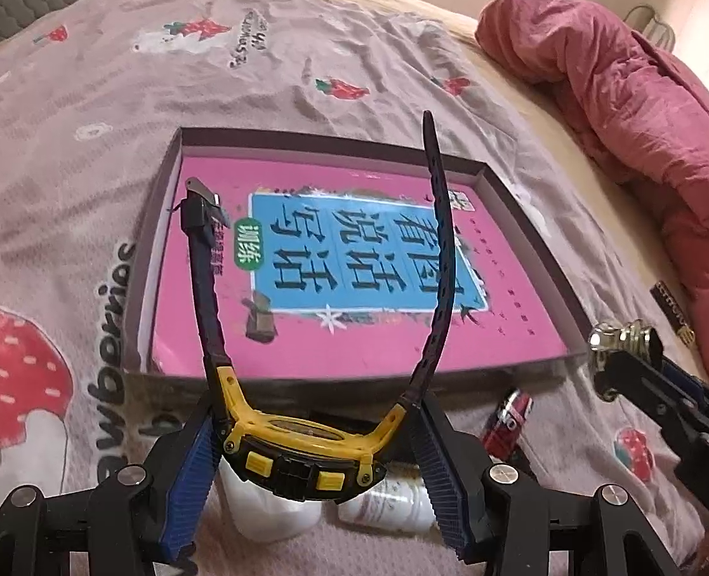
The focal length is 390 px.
[request] Now determine: pixel x=32, y=371 or pixel x=509, y=505, which is farther from the camera?
[reply] Pixel x=32, y=371.
[request] Which is closest to the camera between pixel x=383, y=565 and pixel x=564, y=228?
[reply] Pixel x=383, y=565.
[request] What is the depth value of pixel x=280, y=338?
[reply] 219 mm.
[request] Compute the norm of the vector from pixel x=509, y=505 to pixel x=280, y=338.
[reply] 172 mm.
[request] What's the distance to pixel x=588, y=217 from the camera position?
[reply] 476 mm.
[request] Quick one: depth of pixel x=262, y=77?
[reply] 427 mm.
[request] What distance separates pixel x=262, y=77 from pixel x=383, y=565?
[reply] 498 mm.
